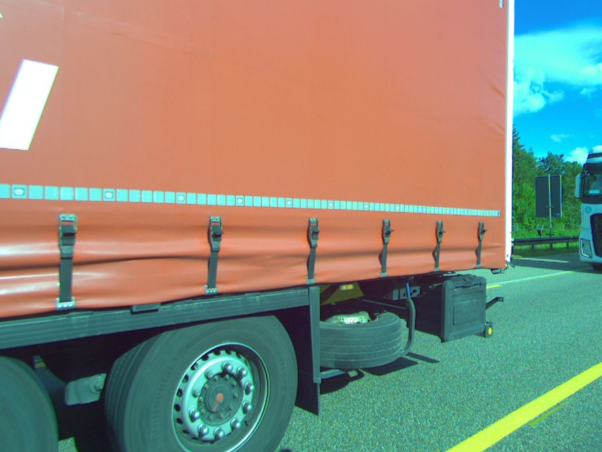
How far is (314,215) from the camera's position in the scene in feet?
10.5

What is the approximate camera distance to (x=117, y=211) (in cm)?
240

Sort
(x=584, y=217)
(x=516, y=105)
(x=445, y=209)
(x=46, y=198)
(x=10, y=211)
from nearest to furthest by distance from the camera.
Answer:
(x=46, y=198) → (x=10, y=211) → (x=445, y=209) → (x=516, y=105) → (x=584, y=217)

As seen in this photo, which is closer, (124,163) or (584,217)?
(124,163)

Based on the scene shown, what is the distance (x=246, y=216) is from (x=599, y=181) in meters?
14.2

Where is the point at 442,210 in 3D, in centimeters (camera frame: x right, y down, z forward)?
(110, -12, 348)

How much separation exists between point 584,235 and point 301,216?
1317 centimetres

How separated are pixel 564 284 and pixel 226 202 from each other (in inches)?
405

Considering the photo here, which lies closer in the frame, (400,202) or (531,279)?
(400,202)

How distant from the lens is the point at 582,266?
557 inches

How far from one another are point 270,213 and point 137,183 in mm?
873

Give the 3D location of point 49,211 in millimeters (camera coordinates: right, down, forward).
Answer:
(-1199, -68, 2200)

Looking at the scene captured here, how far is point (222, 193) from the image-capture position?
232 cm

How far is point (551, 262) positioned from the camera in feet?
50.0

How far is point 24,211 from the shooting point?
214cm

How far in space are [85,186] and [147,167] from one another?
0.55m

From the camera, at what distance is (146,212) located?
2.49 m

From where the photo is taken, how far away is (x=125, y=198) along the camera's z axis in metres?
2.00

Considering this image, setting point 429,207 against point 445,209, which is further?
point 445,209

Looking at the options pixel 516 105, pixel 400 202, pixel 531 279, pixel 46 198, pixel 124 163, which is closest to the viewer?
pixel 46 198

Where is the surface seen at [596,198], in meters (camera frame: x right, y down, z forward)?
(8.63, -0.78, 12.94)

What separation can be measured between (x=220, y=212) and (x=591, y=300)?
8.13m

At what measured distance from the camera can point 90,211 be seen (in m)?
2.32
